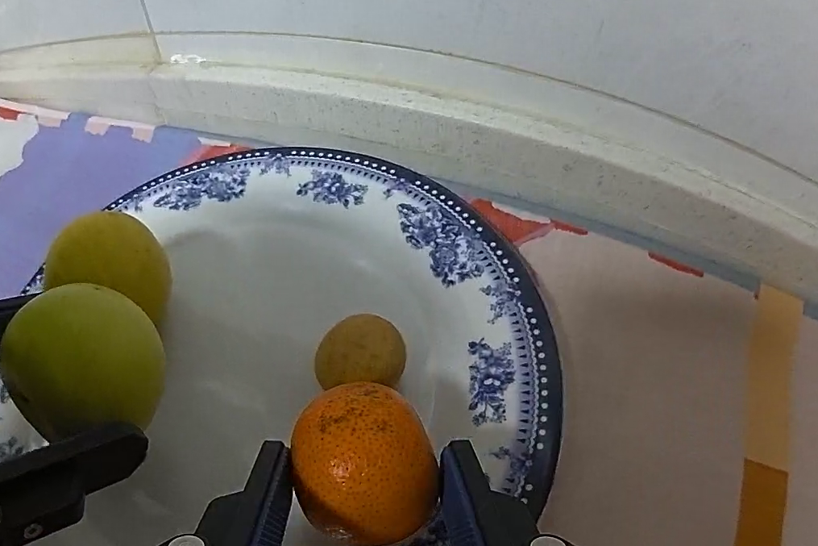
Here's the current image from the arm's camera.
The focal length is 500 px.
**Question:** Is it wrong to say the small yellow fruit seen at (x=114, y=251) isn't to the right of the brownish-yellow fruit seen at (x=365, y=345)?
**Answer:** No.

**Question:** Treating the picture as a map oriented with north at the top, which is further south: the small yellow fruit seen at (x=114, y=251) or the brownish-yellow fruit seen at (x=365, y=345)?
**Answer:** The brownish-yellow fruit.

**Question:** If this shot were printed on clear film and looked at from the back, would the small yellow fruit seen at (x=114, y=251) appear on the left or right of the small oval orange fruit seen at (x=365, y=473)?
**Answer:** Right.

**Question:** If a torch held at the camera lights two identical objects, which ends up lit more weakly, the small yellow fruit seen at (x=114, y=251) or the small oval orange fruit seen at (x=365, y=473)?
**Answer:** The small yellow fruit.

